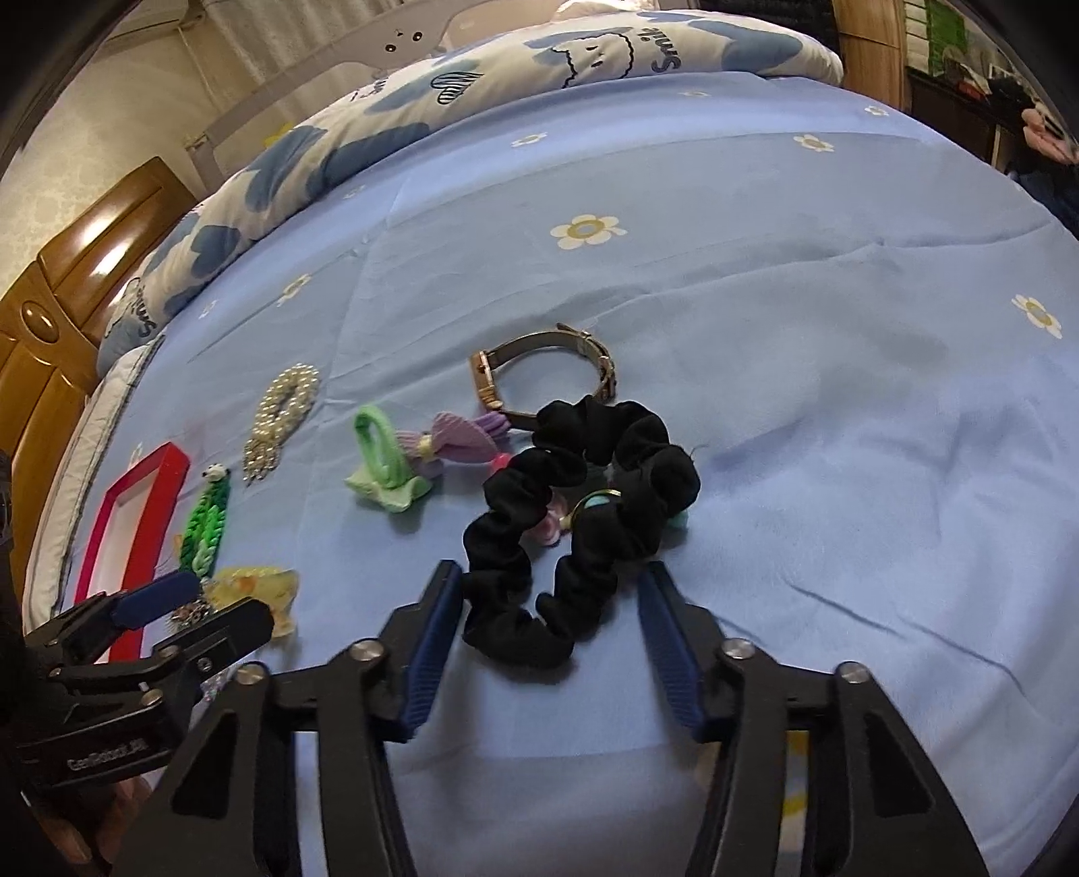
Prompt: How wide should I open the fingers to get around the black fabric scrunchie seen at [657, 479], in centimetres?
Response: Approx. 5 cm

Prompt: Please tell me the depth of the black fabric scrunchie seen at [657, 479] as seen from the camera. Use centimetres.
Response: Approx. 11 cm

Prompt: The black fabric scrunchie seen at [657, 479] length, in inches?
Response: Approx. 4 in

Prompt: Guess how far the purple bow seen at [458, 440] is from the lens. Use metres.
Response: Approx. 0.15 m

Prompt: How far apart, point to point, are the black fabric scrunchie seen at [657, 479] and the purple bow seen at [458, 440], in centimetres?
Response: Approx. 7 cm

